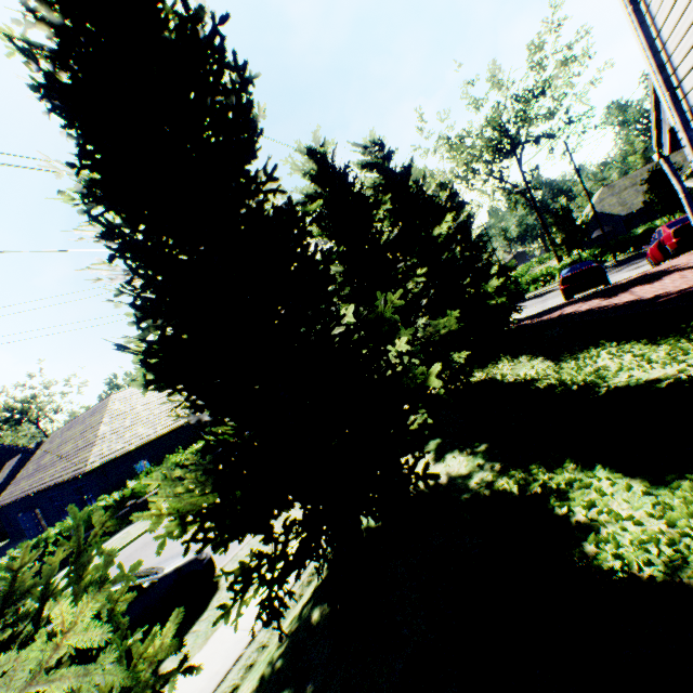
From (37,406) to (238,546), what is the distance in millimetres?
73458

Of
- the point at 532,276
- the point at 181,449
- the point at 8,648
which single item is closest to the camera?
the point at 8,648

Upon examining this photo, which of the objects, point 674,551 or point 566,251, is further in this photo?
point 566,251

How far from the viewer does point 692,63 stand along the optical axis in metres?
3.88

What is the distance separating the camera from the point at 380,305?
18.5 feet

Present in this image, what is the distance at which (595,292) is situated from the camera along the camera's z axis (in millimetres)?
14312

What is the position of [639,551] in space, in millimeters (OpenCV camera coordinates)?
(2731, 1913, 3230)

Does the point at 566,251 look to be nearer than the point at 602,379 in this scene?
No

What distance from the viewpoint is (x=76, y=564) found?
280cm

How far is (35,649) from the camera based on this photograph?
205cm

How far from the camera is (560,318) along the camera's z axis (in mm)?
11500

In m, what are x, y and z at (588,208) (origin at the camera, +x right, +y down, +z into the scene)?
(32.98, -18.81, 47.22)

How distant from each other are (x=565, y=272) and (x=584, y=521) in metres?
16.5

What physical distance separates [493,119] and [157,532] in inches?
1696

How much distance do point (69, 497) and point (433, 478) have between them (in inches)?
1107

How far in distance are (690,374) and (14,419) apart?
83115 millimetres

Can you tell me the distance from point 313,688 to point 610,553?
12.7 ft

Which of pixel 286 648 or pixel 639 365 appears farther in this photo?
pixel 639 365

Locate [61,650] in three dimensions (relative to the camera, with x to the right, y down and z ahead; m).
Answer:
(-1.70, 1.81, 2.07)

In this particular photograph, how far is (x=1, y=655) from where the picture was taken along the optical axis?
2.29 meters

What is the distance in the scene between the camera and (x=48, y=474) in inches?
1012

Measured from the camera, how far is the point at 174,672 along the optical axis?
3.21 m

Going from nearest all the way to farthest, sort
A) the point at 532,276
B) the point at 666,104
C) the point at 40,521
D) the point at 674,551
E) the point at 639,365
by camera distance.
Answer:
the point at 674,551 → the point at 666,104 → the point at 639,365 → the point at 40,521 → the point at 532,276
